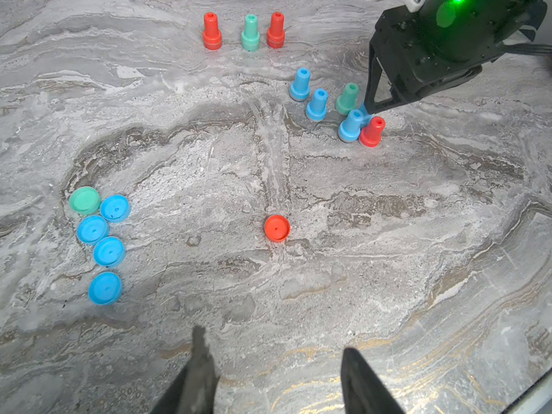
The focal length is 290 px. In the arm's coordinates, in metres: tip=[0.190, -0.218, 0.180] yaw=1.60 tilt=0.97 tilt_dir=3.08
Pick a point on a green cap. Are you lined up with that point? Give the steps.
Green cap: pixel (345, 104)
Spot straight below the gripper: (250, 366)
Gap right in the picture ≈ 0.107 m
Gap up in the picture ≈ 0.272 m
Picture right, in the arm's axes = (cos(yaw), sin(yaw)) = (cos(1.60), sin(1.60)) = (-0.029, 1.000)
Picture up, in the arm's axes = (-sin(yaw), cos(yaw)) = (-1.000, -0.029)
Move = gap right × picture right + gap up × picture up = 0.107 × (-0.029, 1.000) + 0.272 × (-1.000, -0.029) = (-0.275, 0.099) m
Goal = tip + move = (0.190, -0.218) + (-0.275, 0.099) = (-0.085, -0.119) m
Length of the move = √((-0.275)² + 0.099²) = 0.292 m
Lined up (within 0.02 m)? 0.292 ≥ 0.02, so no
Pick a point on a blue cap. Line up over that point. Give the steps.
Blue cap: pixel (107, 285)
Spot straight below the gripper: (250, 366)
Gap right in the picture ≈ -0.128 m
Gap up in the picture ≈ 0.060 m
Picture right, in the arm's axes = (cos(yaw), sin(yaw)) = (cos(1.60), sin(1.60)) = (-0.029, 1.000)
Picture up, in the arm's axes = (-sin(yaw), cos(yaw)) = (-1.000, -0.029)
Move = gap right × picture right + gap up × picture up = -0.128 × (-0.029, 1.000) + 0.060 × (-1.000, -0.029) = (-0.056, -0.130) m
Goal = tip + move = (0.190, -0.218) + (-0.056, -0.130) = (0.134, -0.348) m
Length of the move = √((-0.056)² + (-0.130)²) = 0.142 m
Lined up already (within 0.02 m)? 0.142 ≥ 0.02, so no
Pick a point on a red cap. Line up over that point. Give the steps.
Red cap: pixel (210, 19)
Spot straight below the gripper: (250, 366)
Gap right in the picture ≈ -0.069 m
Gap up in the picture ≈ 0.374 m
Picture right, in the arm's axes = (cos(yaw), sin(yaw)) = (cos(1.60), sin(1.60)) = (-0.029, 1.000)
Picture up, in the arm's axes = (-sin(yaw), cos(yaw)) = (-1.000, -0.029)
Move = gap right × picture right + gap up × picture up = -0.069 × (-0.029, 1.000) + 0.374 × (-1.000, -0.029) = (-0.372, -0.080) m
Goal = tip + move = (0.190, -0.218) + (-0.372, -0.080) = (-0.182, -0.298) m
Length of the move = √((-0.372)² + (-0.080)²) = 0.381 m
Lined up already (within 0.02 m)? 0.381 ≥ 0.02, so no
